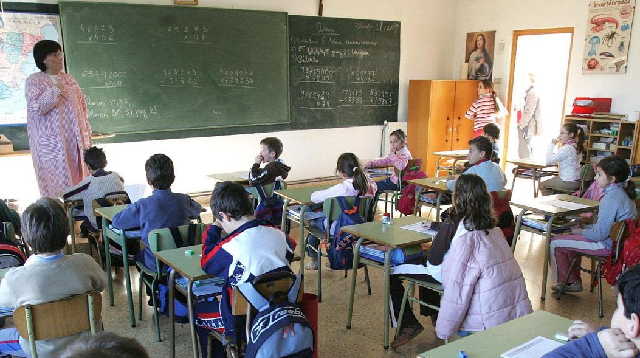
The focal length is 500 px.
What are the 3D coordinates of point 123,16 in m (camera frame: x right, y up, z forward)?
(-2.28, 1.89, 5.74)

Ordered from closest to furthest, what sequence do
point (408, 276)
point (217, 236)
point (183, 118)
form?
1. point (217, 236)
2. point (408, 276)
3. point (183, 118)

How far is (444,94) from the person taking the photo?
8.25m

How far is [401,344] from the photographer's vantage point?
10.1 ft

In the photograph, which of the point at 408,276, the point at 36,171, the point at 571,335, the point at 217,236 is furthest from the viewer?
the point at 36,171

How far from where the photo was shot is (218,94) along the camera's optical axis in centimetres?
661

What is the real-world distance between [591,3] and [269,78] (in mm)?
4583

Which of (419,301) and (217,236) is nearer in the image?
(217,236)

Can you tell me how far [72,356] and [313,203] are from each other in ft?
10.2

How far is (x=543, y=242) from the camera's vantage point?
5325 mm

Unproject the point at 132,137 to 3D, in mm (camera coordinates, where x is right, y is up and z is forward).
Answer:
(-2289, 513, 6082)

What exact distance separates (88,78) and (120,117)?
0.57 metres

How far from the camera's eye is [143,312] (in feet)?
11.7

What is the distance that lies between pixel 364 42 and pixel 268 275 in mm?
6357

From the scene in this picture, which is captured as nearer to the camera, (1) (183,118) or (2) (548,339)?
(2) (548,339)

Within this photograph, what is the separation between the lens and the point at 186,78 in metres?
6.33

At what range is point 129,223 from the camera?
10.1 ft

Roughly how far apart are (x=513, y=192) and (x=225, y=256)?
615 centimetres

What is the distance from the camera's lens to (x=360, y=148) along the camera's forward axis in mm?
8186

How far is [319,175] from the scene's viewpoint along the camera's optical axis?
25.7 feet

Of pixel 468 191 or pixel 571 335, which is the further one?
pixel 468 191

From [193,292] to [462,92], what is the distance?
22.8 ft

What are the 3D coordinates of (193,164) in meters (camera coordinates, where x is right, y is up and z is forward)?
(-1.68, 0.19, 6.62)
